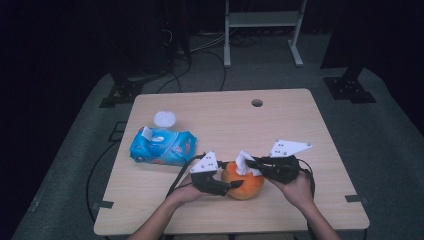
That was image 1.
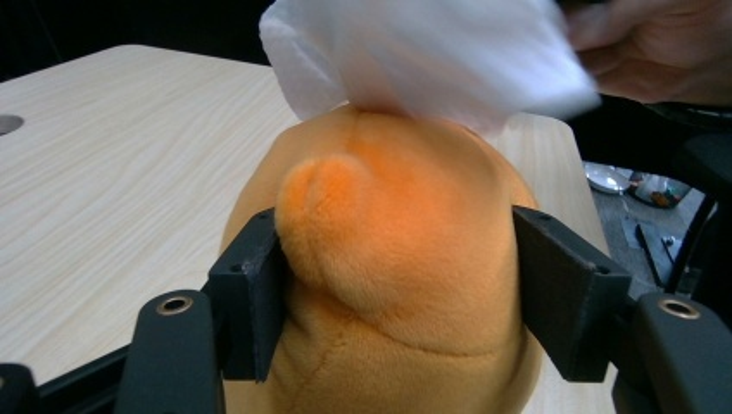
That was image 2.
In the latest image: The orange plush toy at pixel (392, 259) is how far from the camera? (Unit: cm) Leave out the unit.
7.3

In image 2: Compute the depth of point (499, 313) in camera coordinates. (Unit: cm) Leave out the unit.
7.9

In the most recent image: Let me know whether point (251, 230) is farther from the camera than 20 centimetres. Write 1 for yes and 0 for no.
0

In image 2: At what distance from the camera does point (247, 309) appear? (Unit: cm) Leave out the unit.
6.8

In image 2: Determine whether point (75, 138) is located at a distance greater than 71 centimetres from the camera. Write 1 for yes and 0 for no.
0

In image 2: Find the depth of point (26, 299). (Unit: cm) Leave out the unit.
19.7

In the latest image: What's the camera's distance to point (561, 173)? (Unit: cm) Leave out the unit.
33.6

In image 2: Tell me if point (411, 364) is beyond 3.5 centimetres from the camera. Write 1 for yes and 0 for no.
1

